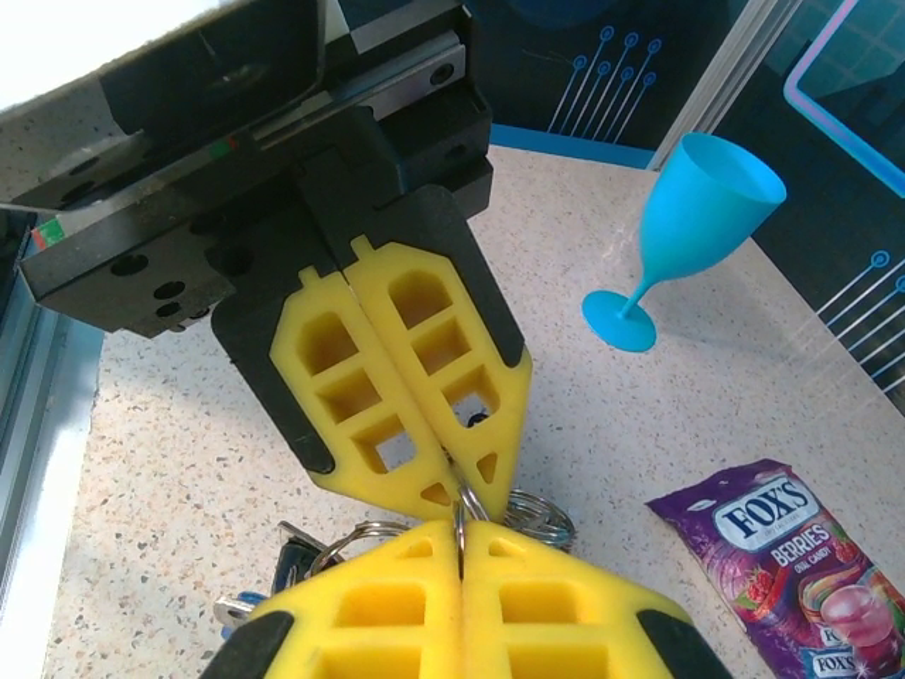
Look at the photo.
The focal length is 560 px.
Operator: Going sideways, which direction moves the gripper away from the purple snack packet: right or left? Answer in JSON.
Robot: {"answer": "left"}
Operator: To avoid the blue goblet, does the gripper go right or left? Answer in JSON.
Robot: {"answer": "left"}
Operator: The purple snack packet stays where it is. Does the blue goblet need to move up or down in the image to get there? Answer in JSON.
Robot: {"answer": "down"}
